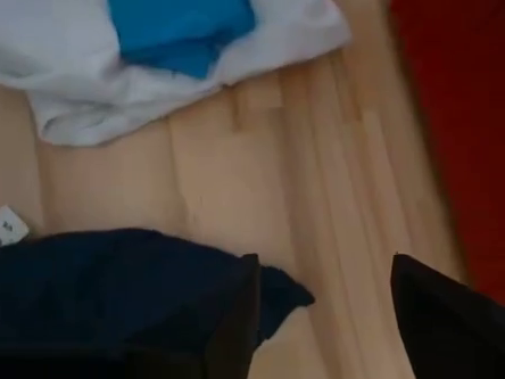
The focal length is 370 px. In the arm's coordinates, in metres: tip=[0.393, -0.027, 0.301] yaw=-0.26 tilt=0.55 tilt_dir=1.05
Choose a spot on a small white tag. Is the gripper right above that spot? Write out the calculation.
Small white tag: at (5, 229)
Going straight down, the gripper lands at: (256, 270)
Error right in the image: about -0.253 m
Error up in the image: about 0.039 m
Image right, in the arm's axes = (cos(yaw), sin(yaw)) = (cos(-0.26), sin(-0.26)) = (0.966, -0.257)
Image up, in the arm's axes = (-sin(yaw), cos(yaw)) = (0.257, 0.966)
Move = error right * image right + error up * image up = -0.253 * (0.966, -0.257) + 0.039 * (0.257, 0.966) = (-0.234, 0.103) m
Target = tip + move = (0.393, -0.027) + (-0.234, 0.103) = (0.159, 0.076) m
Length of the move = sqrt((-0.234)^2 + 0.103^2) = 0.256 m
Lined up (within 0.02 m)? 0.256 >= 0.02, so no
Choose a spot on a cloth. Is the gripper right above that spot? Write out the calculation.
Cloth: at (176, 33)
Going straight down, the gripper lands at: (256, 270)
Error right in the image: about -0.085 m
Error up in the image: about 0.218 m
Image right, in the arm's axes = (cos(yaw), sin(yaw)) = (cos(-0.26), sin(-0.26)) = (0.966, -0.257)
Image up, in the arm's axes = (-sin(yaw), cos(yaw)) = (0.257, 0.966)
Move = error right * image right + error up * image up = -0.085 * (0.966, -0.257) + 0.218 * (0.257, 0.966) = (-0.026, 0.232) m
Target = tip + move = (0.393, -0.027) + (-0.026, 0.232) = (0.367, 0.205) m
Length of the move = sqrt((-0.026)^2 + 0.232^2) = 0.233 m
Lined up (within 0.02 m)? 0.233 >= 0.02, so no
